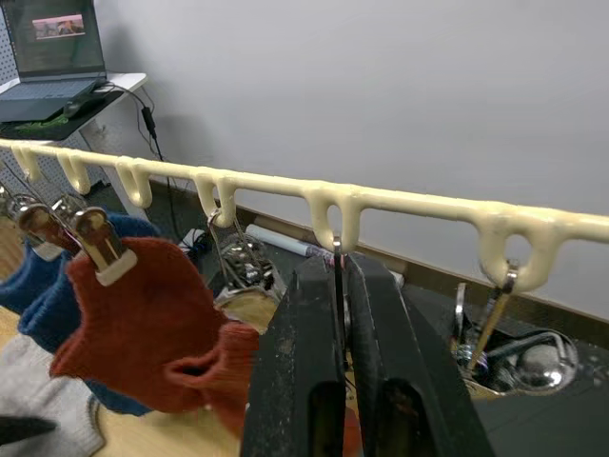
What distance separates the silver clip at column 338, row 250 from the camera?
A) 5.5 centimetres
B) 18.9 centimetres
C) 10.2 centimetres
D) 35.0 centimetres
C
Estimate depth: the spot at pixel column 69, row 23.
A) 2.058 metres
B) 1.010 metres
B
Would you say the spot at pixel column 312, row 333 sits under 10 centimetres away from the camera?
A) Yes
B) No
A
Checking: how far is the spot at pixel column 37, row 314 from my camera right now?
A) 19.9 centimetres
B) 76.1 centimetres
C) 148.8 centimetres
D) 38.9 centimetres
A
